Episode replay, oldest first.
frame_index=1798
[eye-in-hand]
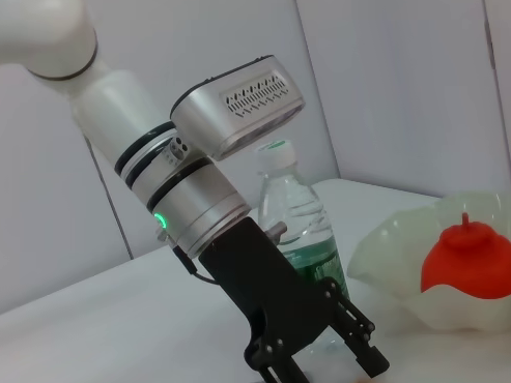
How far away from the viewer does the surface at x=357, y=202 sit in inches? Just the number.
34.4
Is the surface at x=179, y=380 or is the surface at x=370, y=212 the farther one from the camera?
surface at x=370, y=212
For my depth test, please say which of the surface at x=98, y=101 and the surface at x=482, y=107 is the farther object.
surface at x=482, y=107
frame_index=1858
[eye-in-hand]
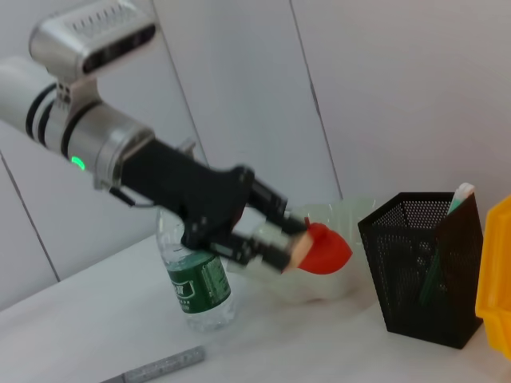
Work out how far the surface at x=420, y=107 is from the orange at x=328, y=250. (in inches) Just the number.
8.0
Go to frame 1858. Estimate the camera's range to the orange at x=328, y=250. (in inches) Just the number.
21.1
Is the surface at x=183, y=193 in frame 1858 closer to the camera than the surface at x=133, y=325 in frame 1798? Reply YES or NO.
YES
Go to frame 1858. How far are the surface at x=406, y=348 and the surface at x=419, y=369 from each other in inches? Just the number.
1.2
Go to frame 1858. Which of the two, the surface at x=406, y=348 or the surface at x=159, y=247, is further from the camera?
surface at x=159, y=247
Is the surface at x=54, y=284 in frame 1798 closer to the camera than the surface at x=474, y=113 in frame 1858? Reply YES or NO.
NO
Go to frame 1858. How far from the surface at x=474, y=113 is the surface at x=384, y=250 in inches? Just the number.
8.6
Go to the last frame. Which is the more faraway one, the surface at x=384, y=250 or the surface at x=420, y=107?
surface at x=420, y=107
